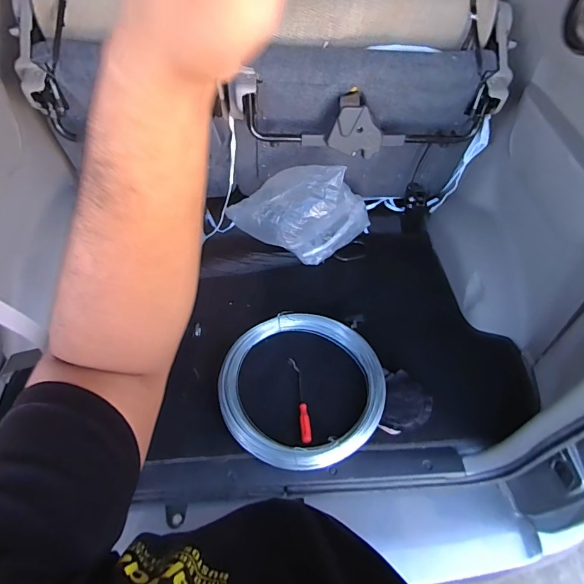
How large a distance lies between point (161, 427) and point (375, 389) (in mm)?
532

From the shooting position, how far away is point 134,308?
27.2 cm

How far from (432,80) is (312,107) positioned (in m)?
0.31

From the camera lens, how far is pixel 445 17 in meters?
1.07

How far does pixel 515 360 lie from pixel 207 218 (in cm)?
107.1

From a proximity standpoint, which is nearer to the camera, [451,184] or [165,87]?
[165,87]

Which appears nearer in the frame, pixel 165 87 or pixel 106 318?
pixel 165 87

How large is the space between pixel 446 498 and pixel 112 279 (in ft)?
3.44

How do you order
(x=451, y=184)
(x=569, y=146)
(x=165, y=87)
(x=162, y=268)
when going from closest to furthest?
(x=165, y=87) → (x=162, y=268) → (x=569, y=146) → (x=451, y=184)

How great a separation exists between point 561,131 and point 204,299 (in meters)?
1.03

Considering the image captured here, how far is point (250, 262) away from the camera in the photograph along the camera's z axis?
131.9 centimetres

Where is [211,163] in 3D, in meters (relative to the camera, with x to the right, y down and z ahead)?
(-0.249, -0.397, 1.275)

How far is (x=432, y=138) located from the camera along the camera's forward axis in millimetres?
1181

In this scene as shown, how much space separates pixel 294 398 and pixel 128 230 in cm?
87.0

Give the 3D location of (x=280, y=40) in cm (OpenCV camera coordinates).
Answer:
(-2.8, -63.4, 103.6)

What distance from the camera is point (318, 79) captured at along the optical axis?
3.473ft

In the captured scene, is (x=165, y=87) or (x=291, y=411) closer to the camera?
(x=165, y=87)

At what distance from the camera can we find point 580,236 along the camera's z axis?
946 millimetres

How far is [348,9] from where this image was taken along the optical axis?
1015 millimetres

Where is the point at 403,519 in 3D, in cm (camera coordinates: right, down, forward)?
(27.2, 55.5, 100.2)

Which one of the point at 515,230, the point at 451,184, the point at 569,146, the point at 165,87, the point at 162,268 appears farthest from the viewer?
the point at 451,184

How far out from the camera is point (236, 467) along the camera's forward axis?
0.97 m

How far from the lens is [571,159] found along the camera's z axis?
3.158ft
